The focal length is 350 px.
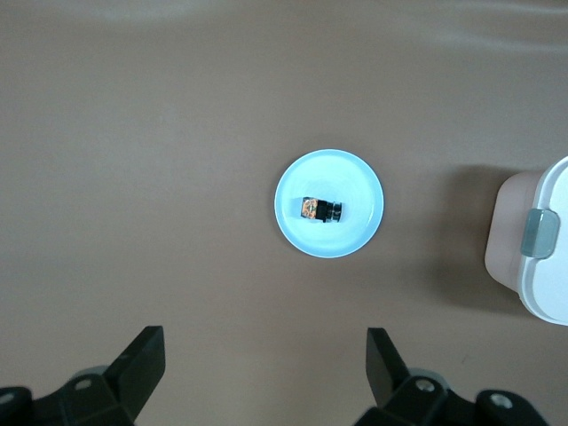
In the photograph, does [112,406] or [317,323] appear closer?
[112,406]

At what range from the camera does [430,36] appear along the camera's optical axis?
0.581m

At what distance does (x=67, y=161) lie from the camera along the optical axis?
0.602m

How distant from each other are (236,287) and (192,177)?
210mm

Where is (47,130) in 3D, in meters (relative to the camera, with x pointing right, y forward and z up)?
(-0.420, 0.597, 0.151)

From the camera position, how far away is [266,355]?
632 mm

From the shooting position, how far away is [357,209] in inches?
23.72

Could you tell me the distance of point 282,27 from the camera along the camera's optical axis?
0.580 meters

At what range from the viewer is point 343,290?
2.038 feet

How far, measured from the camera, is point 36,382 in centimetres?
63.9

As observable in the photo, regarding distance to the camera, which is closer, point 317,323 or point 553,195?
point 553,195

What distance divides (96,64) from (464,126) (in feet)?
2.119

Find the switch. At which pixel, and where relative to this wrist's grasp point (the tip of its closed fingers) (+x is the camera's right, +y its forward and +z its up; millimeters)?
[319, 209], offset (66, 412, 74)

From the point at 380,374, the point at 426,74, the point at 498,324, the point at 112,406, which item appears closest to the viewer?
the point at 112,406

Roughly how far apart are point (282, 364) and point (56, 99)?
61.9cm

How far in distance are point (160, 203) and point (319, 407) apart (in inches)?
18.83

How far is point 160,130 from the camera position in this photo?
59.6 centimetres

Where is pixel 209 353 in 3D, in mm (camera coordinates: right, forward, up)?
(-142, 632, -253)
